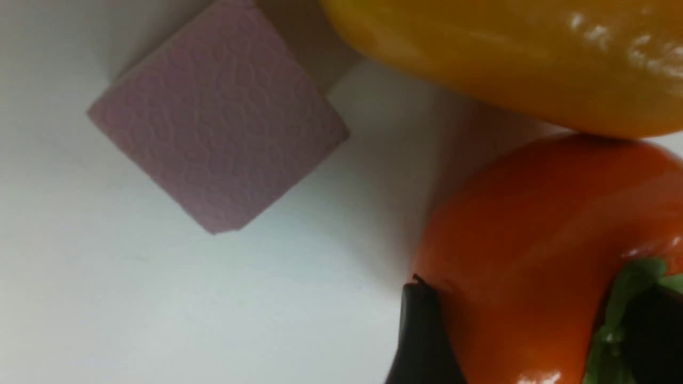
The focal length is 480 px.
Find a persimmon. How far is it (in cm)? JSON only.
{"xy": [533, 213], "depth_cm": 10.3}
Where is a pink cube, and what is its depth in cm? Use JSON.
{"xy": [213, 122], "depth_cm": 8.8}
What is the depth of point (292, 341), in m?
0.153
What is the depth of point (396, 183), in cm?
14.3
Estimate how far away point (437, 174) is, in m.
0.146
